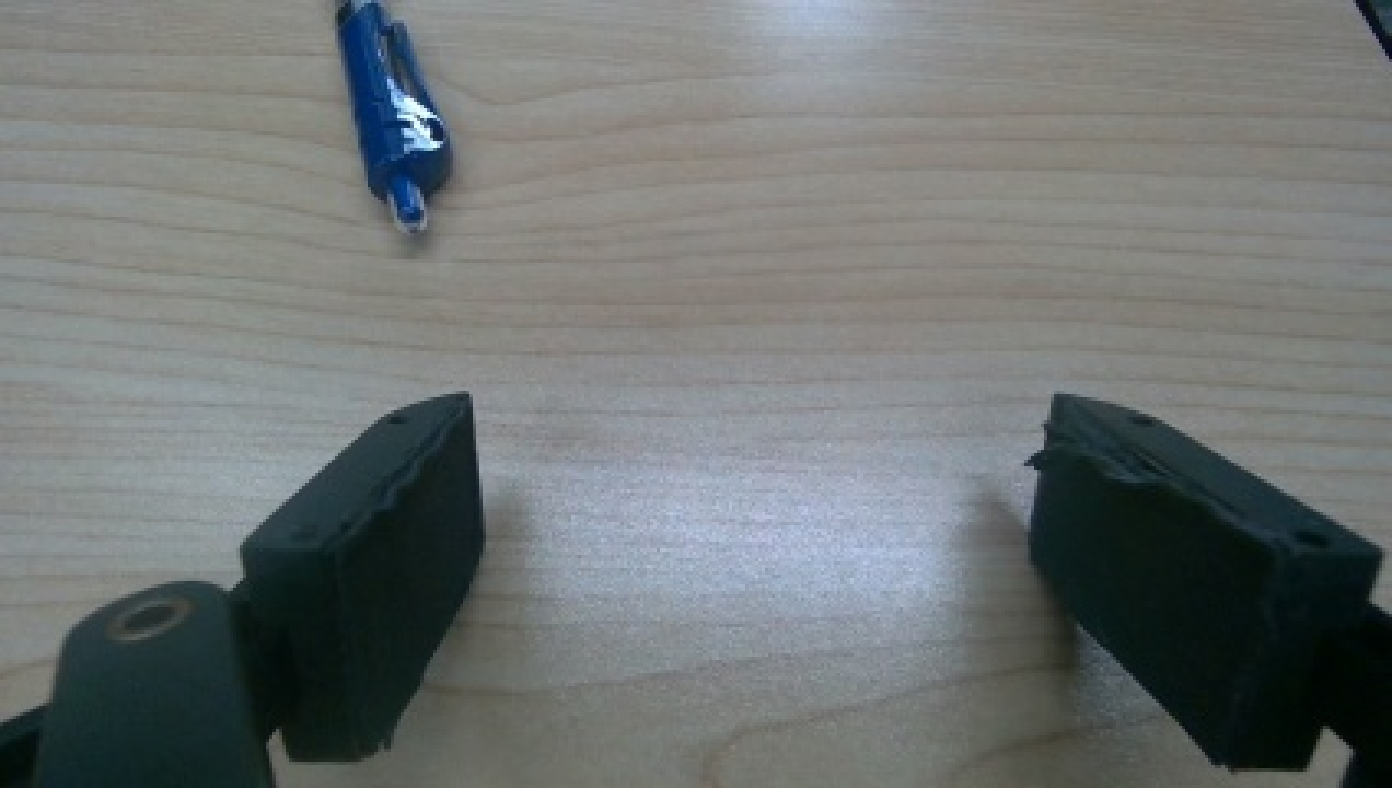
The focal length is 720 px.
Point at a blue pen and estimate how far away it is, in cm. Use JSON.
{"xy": [402, 136], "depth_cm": 13.2}
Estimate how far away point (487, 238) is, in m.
0.131
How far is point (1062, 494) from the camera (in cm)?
8.3
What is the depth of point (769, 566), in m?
0.103
